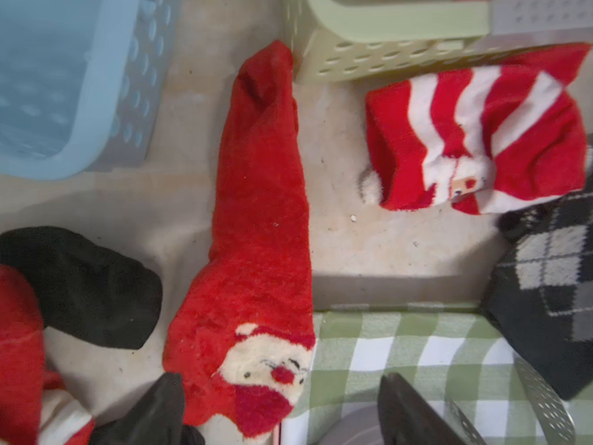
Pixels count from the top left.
For alignment with the green-and-white checked cloth at x=435, y=355, the direction of travel is right.
Ignoring sideways offset, the fuzzy red sock at x=261, y=218 is ahead of the fingertips along the tool axis by 70 millimeters.
The left-right offset of the fuzzy red sock at x=261, y=218 with respect to the end effector is 6 millimeters to the left.
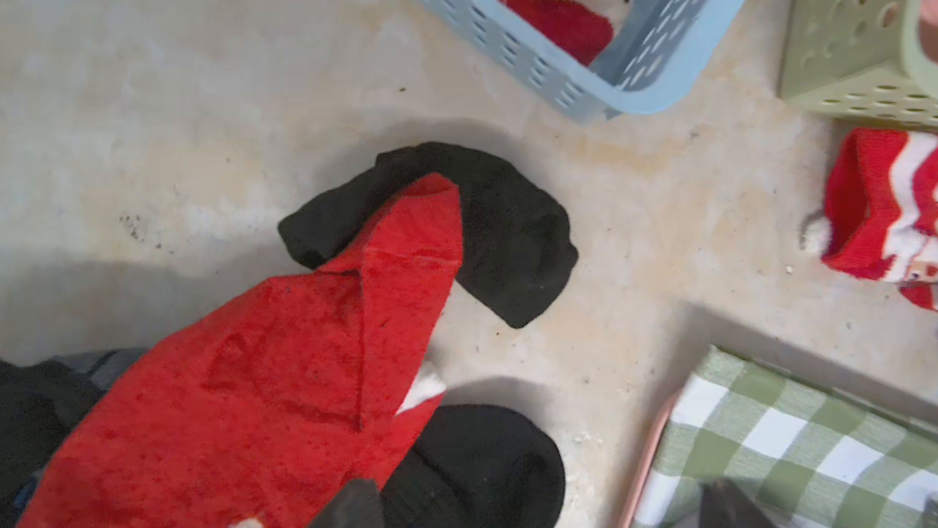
For alignment with the red sock at x=271, y=399, the direction of travel is left.
Ignoring sideways offset, the red sock at x=271, y=399 is ahead of the fingertips along the tool axis by 71 millimeters.
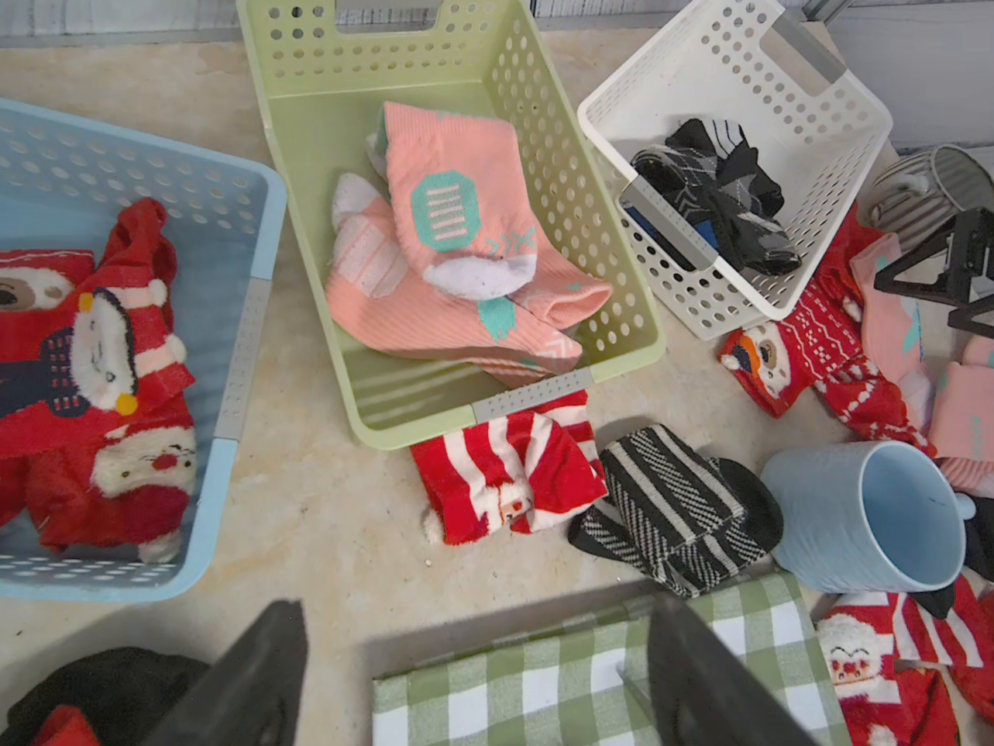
For alignment with the blue basket at x=257, y=281, the direction of travel is left.
Ignoring sideways offset, the blue basket at x=257, y=281 is ahead of the fingertips along the tool axis by 189 millimeters.
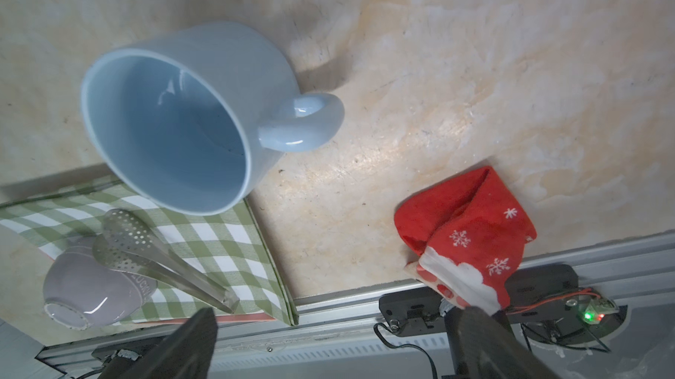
For alignment with the lone red sock at x=468, y=233, the direction of travel is right.
Ignoring sideways offset, the lone red sock at x=468, y=233 is ahead of the fingertips along the tool axis by 104 millimeters.
